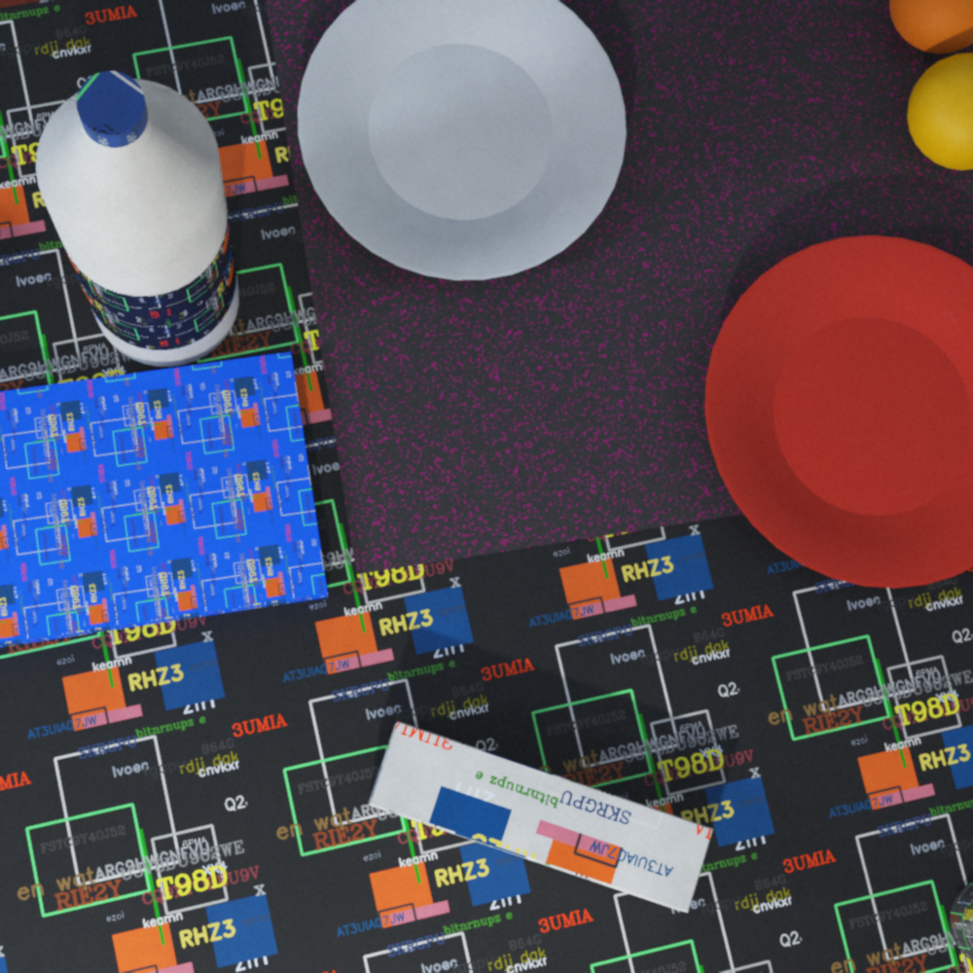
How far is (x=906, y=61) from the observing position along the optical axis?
119.2 cm

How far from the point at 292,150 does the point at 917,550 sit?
0.46 metres

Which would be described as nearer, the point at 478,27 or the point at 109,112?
the point at 109,112

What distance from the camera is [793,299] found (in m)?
1.14

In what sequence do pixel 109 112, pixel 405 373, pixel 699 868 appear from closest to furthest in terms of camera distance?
1. pixel 109 112
2. pixel 699 868
3. pixel 405 373

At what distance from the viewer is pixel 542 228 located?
113.5cm

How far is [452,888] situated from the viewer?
107.5 cm

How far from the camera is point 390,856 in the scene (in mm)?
1075

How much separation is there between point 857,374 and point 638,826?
0.32 m

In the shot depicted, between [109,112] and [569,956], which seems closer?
[109,112]

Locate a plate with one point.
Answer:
(461,131)

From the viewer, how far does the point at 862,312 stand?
1.15 meters

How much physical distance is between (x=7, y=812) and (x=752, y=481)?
0.48 metres

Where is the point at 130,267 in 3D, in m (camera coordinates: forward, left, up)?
(0.911, 0.176, 0.108)

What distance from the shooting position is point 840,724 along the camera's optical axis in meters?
1.11

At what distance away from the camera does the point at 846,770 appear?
1108 millimetres

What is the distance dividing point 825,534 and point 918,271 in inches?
6.99

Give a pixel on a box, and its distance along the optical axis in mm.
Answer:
(541,816), 1047 mm

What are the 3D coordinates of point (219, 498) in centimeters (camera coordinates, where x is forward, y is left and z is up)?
(108.7, 15.8, -0.7)
